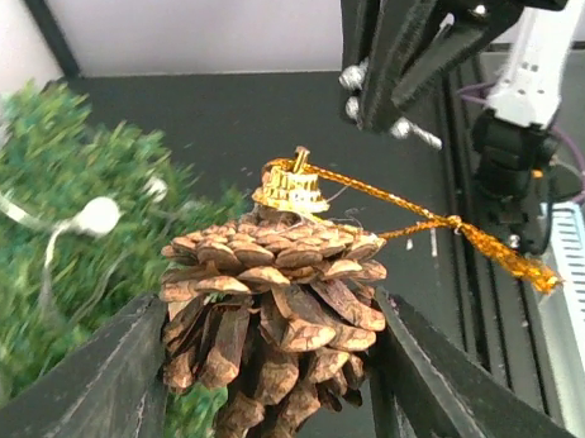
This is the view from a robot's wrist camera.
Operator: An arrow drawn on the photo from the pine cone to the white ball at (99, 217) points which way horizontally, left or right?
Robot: left
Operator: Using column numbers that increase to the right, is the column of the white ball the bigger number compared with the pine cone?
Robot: no
